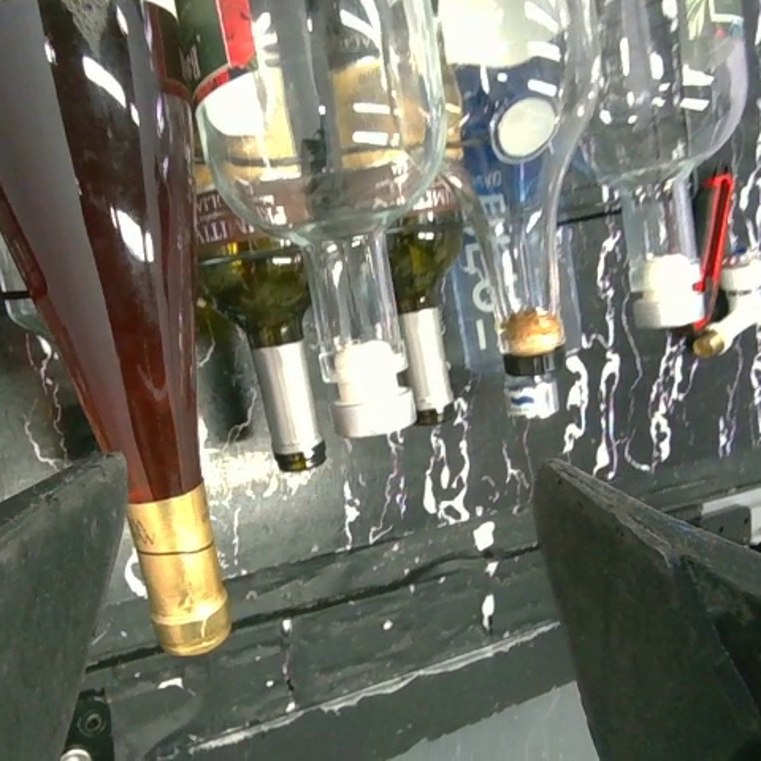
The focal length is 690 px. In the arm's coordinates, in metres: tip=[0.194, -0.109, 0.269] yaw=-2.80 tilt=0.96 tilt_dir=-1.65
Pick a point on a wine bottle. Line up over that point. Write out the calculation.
Wine bottle: at (249, 265)
Going straight down, the gripper lands at: (179, 427)
Offset right in the picture ~ 0.062 m
Offset up in the picture ~ 0.070 m
Picture right, in the arm's axes = (cos(yaw), sin(yaw)) = (cos(-2.80), sin(-2.80)) = (-0.942, -0.335)
Picture up, in the arm's axes = (-sin(yaw), cos(yaw)) = (0.335, -0.942)
Move = offset right * picture right + offset up * picture up = 0.062 * (-0.942, -0.335) + 0.070 * (0.335, -0.942) = (-0.035, -0.087) m
New position = tip + move = (0.194, -0.109) + (-0.035, -0.087) = (0.159, -0.196) m
Length of the move = sqrt((-0.035)**2 + (-0.087)**2) = 0.094 m
Lined up already (within 0.02 m)? 0.094 >= 0.02, so no
